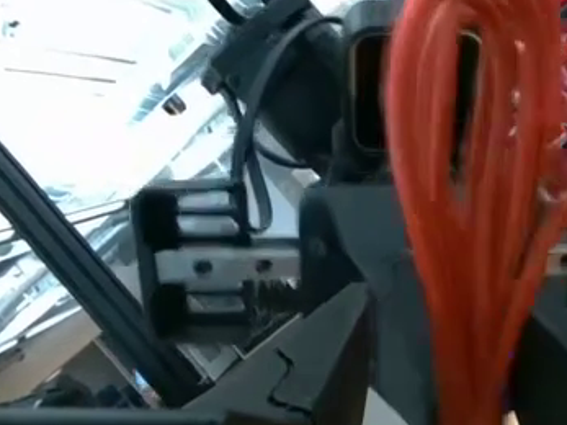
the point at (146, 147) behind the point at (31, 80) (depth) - 0.672 meters
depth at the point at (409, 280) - 0.130 meters
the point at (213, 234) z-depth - 0.195 meters
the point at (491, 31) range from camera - 0.080 meters
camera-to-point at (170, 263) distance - 0.187 meters
